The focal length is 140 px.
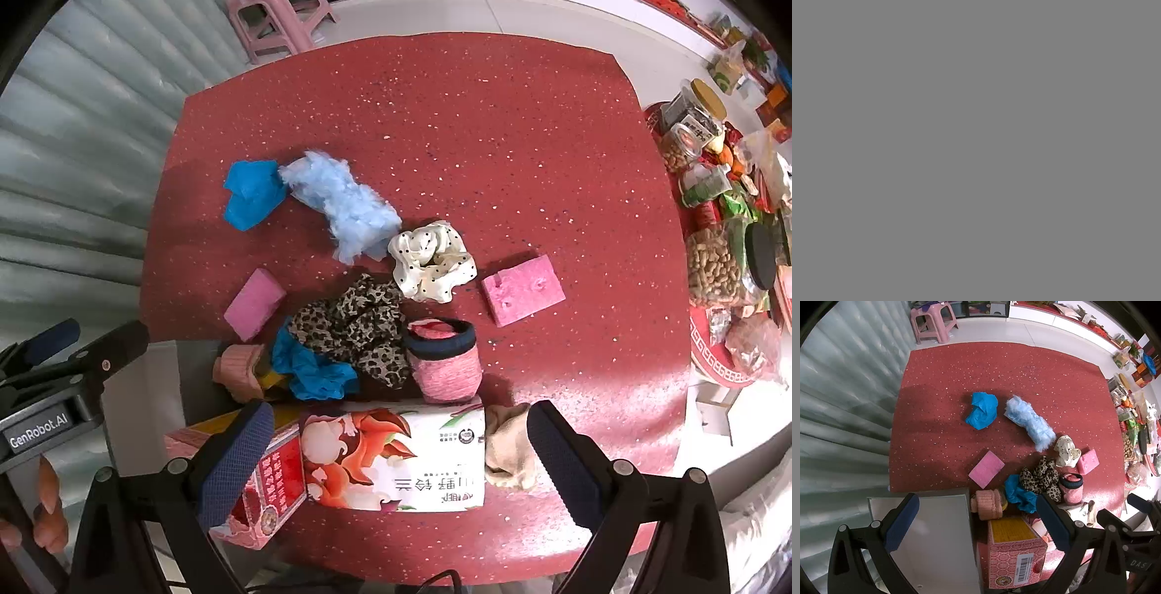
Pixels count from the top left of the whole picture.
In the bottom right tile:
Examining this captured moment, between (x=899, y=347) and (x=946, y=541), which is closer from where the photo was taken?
(x=946, y=541)

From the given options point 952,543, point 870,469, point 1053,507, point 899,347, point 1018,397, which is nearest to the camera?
point 1053,507

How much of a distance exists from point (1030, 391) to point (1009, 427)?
12.0 cm

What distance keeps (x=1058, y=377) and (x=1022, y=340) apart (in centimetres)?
117.1

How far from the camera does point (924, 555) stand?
0.186 meters

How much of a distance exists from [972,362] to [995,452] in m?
0.261

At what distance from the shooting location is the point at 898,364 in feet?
2.537

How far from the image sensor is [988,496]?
249 millimetres

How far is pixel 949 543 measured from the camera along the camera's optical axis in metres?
0.187

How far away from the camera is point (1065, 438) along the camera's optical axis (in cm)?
26.9

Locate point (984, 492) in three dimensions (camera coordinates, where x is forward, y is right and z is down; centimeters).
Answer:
(25.9, 1.3, 7.2)

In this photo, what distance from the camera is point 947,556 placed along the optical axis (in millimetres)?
185

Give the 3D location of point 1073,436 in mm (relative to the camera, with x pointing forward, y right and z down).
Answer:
(293, 247, -46)

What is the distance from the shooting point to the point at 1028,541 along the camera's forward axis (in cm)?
14.8

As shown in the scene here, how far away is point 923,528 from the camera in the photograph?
189 millimetres

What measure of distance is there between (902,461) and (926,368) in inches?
10.73

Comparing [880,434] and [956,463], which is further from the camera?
[880,434]
